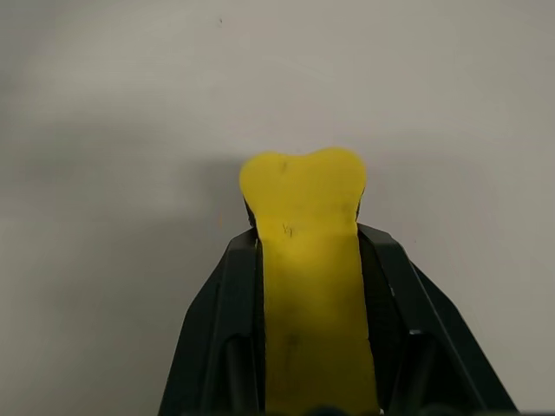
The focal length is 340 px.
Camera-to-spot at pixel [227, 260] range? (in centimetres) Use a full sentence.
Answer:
The z-distance from the camera to the spot at pixel [227, 260] is 7.8cm.
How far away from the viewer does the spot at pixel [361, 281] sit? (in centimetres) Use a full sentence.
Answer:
From the viewpoint of this photo, the spot at pixel [361, 281] is 8.2cm away.
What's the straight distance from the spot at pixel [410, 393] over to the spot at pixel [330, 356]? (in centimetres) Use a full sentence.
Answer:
In the real scene, the spot at pixel [410, 393] and the spot at pixel [330, 356] are separated by 1.8cm, point to point.
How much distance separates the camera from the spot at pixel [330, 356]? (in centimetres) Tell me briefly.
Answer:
The camera depth at the spot at pixel [330, 356] is 7.6cm.
